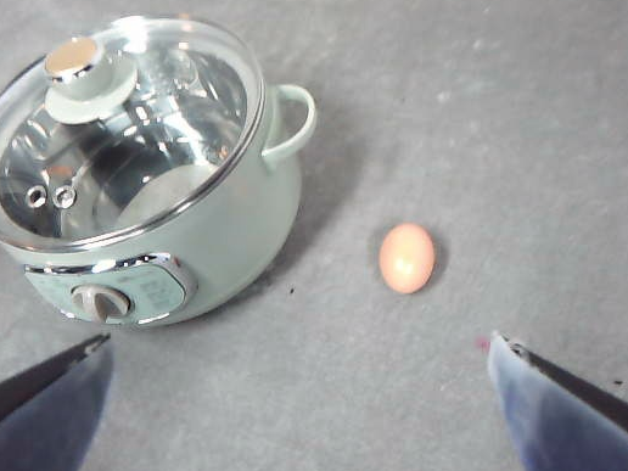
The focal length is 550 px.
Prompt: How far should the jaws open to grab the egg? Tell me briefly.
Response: The real width of the egg is roughly 4.5 centimetres.

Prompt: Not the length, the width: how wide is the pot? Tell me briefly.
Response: The pot has a width of 25.6 centimetres.

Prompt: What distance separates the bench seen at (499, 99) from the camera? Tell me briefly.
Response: The camera is separated from the bench by 52.9 centimetres.

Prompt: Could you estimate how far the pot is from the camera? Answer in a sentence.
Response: The camera sees the pot at a depth of 37.2 centimetres.

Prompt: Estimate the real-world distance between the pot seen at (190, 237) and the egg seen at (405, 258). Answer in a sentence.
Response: The distance separating the pot and the egg is roughly 16.0 centimetres.

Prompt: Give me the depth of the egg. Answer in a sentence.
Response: Relative to the camera, the egg sits at a depth of 41.5 centimetres.

